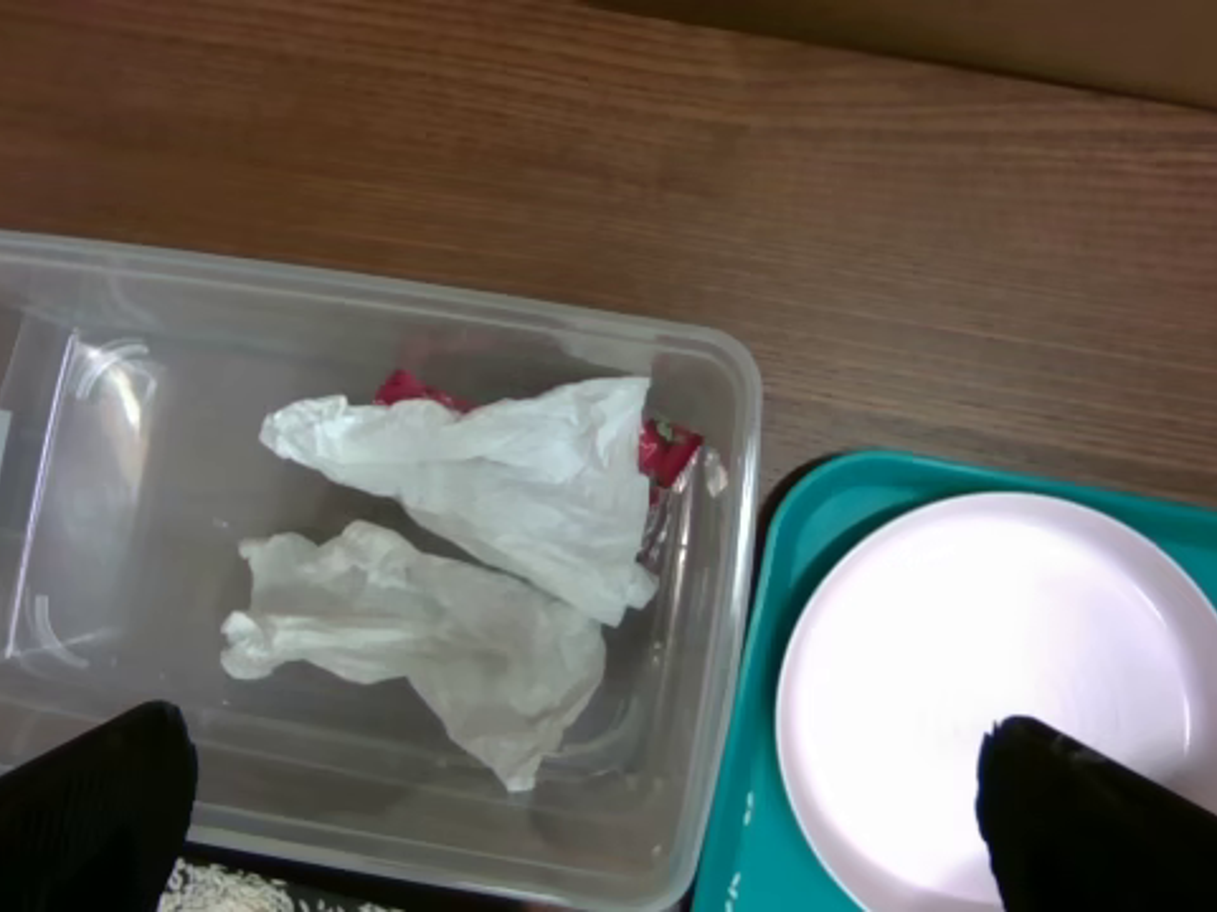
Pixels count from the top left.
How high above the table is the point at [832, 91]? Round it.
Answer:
Approximately 0.00 meters
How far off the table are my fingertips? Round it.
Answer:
Approximately 0.27 meters
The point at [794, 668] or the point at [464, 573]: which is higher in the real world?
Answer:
The point at [464, 573]
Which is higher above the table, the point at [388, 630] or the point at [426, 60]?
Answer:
The point at [388, 630]
